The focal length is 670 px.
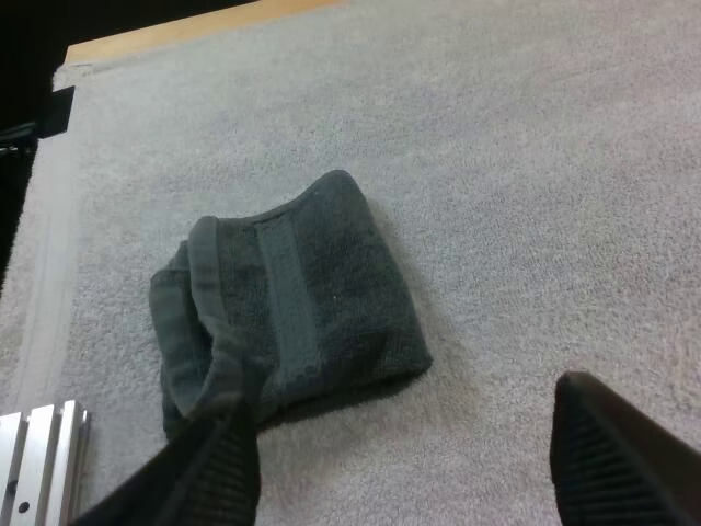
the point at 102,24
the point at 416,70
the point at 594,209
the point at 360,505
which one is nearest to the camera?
the point at 360,505

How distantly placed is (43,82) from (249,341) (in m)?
0.422

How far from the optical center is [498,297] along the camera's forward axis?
37.9cm

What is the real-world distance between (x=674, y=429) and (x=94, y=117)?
499mm

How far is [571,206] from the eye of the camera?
1.370 feet

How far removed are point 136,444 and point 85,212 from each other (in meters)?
0.209

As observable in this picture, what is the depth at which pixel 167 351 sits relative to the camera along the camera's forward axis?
35.3 cm

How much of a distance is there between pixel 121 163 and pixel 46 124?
0.110 metres

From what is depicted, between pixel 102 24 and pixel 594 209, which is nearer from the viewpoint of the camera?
pixel 594 209

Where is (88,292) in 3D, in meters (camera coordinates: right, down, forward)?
(-0.179, 0.012, 0.433)

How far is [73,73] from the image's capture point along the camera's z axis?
0.629 metres

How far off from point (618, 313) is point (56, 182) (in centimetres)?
41.7

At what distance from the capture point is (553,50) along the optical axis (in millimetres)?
530

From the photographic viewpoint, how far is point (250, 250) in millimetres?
417

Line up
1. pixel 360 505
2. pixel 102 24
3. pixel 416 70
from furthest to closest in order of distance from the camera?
pixel 102 24
pixel 416 70
pixel 360 505

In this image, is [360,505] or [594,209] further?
[594,209]

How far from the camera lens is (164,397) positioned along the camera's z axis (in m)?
0.346

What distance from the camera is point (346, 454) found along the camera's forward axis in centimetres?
33.0

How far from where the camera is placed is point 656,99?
1.551 feet

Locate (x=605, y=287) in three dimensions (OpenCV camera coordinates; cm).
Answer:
(13.3, 0.7, 37.3)

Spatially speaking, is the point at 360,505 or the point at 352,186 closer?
the point at 360,505

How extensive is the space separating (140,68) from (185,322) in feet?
1.142

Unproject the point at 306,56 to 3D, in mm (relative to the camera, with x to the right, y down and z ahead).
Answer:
(-52, -190, 584)
